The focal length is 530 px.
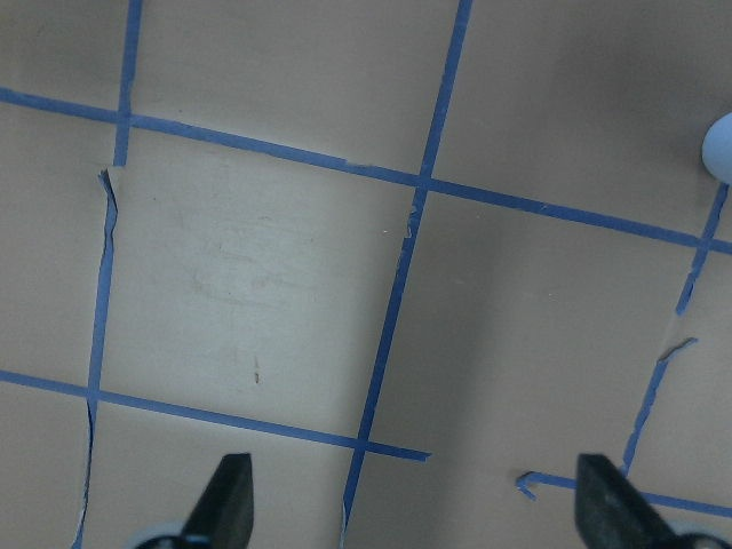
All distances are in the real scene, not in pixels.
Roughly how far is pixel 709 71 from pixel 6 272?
1.934 ft

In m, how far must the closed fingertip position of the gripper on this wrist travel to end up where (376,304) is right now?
0.29

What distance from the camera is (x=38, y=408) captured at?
468 millimetres

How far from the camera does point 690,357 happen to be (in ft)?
1.52

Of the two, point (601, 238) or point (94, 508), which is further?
point (94, 508)

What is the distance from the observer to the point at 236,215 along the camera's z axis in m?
0.43

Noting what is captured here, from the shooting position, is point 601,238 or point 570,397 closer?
point 601,238

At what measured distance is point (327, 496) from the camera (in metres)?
0.49

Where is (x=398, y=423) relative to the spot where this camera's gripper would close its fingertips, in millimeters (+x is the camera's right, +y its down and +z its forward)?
(14, 74, 314)

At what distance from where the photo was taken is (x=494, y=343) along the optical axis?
1.505ft

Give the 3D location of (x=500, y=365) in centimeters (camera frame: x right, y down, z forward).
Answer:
(11.5, 7.8, 46.3)

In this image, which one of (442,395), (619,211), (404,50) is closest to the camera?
(404,50)

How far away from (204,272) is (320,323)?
0.348 ft

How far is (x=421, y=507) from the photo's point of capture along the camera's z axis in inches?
19.42

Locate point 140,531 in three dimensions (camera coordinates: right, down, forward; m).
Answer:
(-0.215, 0.239, 0.496)

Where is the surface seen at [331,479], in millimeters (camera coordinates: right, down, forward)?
(-35, 186, 486)

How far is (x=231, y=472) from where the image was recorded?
0.13 meters

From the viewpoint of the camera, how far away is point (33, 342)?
17.90 inches

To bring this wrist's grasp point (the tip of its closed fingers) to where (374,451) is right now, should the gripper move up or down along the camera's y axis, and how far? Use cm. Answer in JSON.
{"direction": "down", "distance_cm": 10.1}

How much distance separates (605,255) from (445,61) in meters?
0.21

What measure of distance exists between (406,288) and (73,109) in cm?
29.9

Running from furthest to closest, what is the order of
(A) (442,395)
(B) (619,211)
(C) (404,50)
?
(A) (442,395)
(B) (619,211)
(C) (404,50)

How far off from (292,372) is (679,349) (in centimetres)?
33.8

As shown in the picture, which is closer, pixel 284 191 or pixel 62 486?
pixel 284 191

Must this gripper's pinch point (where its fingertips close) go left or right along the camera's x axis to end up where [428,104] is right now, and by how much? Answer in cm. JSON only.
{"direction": "right", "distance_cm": 3.4}

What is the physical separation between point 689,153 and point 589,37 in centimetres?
12.4

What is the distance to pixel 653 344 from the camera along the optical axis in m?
0.46
